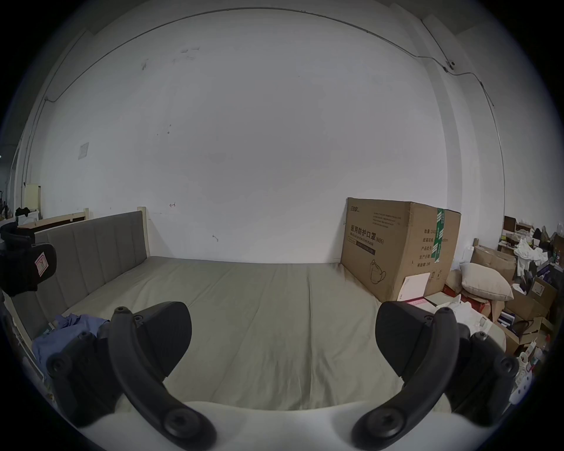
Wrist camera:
How far is the spot at (243, 286) from me, looking through this camera?
A) 80 cm
B) 44 cm
Answer: A
Is distance camera to the spot at (245, 165) smaller than 60 cm?
A) Yes
B) No
Answer: B
How far is the spot at (168, 155) located from the spot at (243, 286)?
A) 64 cm
B) 40 cm
C) 103 cm
D) 166 cm
Answer: C
What's the range from the camera to the spot at (248, 264)?
A) 109 cm
B) 50 cm
C) 23 cm
Answer: A
I'm wondering how far the spot at (276, 144) is from the spot at (285, 154).
A) 48 cm
B) 9 cm
C) 27 cm
D) 16 cm
Answer: B
